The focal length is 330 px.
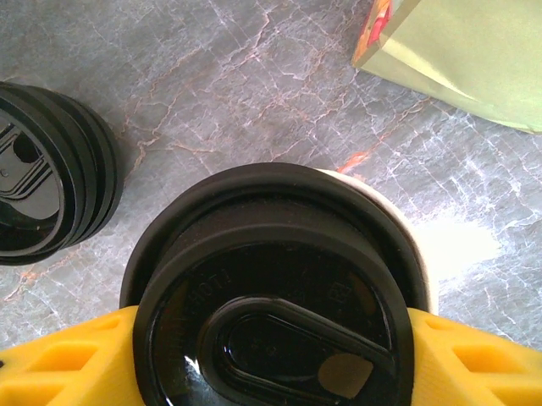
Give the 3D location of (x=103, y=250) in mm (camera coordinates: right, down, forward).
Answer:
(-108, 31, 220)

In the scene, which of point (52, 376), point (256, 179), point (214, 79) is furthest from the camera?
point (214, 79)

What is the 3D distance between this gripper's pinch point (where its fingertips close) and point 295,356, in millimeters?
12

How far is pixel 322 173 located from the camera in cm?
9.2

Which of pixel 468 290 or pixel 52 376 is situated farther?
pixel 468 290

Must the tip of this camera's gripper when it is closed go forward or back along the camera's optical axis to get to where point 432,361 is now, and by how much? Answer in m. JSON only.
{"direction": "back", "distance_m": 0.023}

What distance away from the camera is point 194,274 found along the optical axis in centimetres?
7.7

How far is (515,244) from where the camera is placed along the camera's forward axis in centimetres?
19.9

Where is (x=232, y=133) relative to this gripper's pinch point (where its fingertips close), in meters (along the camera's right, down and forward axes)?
(-0.022, -0.077, 0.106)

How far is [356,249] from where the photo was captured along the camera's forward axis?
2.94 inches

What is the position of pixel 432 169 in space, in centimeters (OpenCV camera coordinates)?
(9.7, -2.0, 19.4)

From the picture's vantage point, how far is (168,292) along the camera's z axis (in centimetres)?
7.7

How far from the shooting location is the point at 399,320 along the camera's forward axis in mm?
77

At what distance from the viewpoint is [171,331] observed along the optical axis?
79 mm

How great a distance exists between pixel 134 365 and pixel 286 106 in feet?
0.508

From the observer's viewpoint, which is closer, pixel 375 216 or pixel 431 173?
pixel 375 216

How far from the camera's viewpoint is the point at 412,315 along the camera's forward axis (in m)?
0.086

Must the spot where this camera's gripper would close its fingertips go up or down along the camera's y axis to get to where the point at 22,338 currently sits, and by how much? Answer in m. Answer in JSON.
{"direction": "down", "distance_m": 0.063}

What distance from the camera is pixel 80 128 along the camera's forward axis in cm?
16.5

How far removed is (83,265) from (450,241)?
237mm

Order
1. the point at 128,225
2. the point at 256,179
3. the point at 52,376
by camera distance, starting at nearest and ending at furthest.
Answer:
the point at 52,376 < the point at 256,179 < the point at 128,225

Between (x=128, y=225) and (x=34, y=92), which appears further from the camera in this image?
(x=128, y=225)

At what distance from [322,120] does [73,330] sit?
161 mm

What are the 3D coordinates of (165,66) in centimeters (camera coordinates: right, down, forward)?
(-6.0, -8.1, 19.5)

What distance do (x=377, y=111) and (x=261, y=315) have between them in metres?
0.151

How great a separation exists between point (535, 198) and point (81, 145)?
0.249 metres

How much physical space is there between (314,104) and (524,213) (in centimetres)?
14.0
